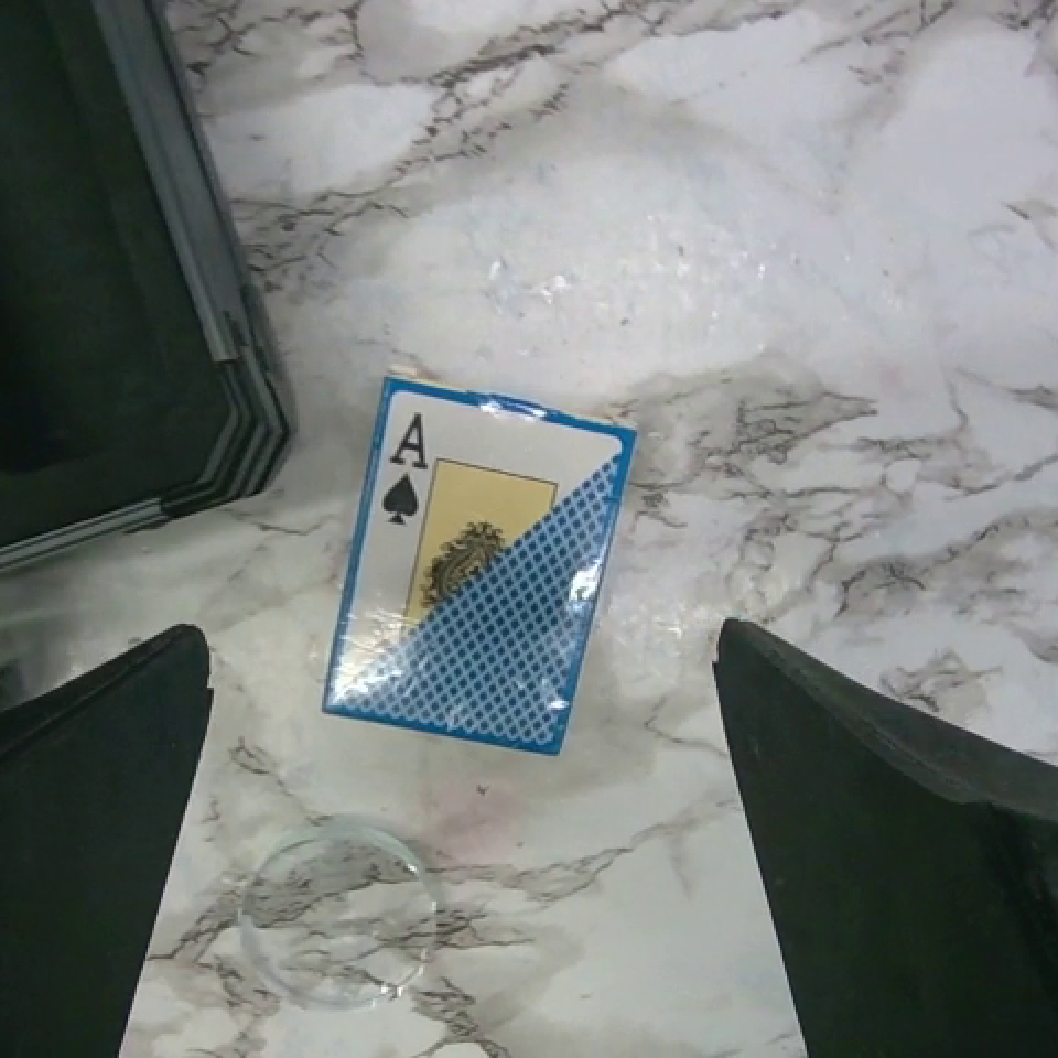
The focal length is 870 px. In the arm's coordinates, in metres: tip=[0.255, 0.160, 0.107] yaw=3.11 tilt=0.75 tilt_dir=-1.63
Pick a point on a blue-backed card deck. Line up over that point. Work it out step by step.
Blue-backed card deck: pixel (492, 494)
Where the gripper would land: (469, 576)
Gap right in the picture ≈ 0.006 m
Gap up in the picture ≈ 0.021 m
Picture right, in the arm's axes = (cos(yaw), sin(yaw)) = (cos(3.11), sin(3.11)) = (-1.000, 0.032)
Picture up, in the arm's axes = (-sin(yaw), cos(yaw)) = (-0.032, -1.000)
Move = gap right × picture right + gap up × picture up = 0.006 × (-1.000, 0.032) + 0.021 × (-0.032, -1.000) = (-0.007, -0.021) m
Target = tip + move = (0.255, 0.160) + (-0.007, -0.021) = (0.248, 0.139) m
Distance to move = √((-0.007)² + (-0.021)²) = 0.022 m
Lined up before moving (within 0.02 m)? 0.022 ≥ 0.02, so no
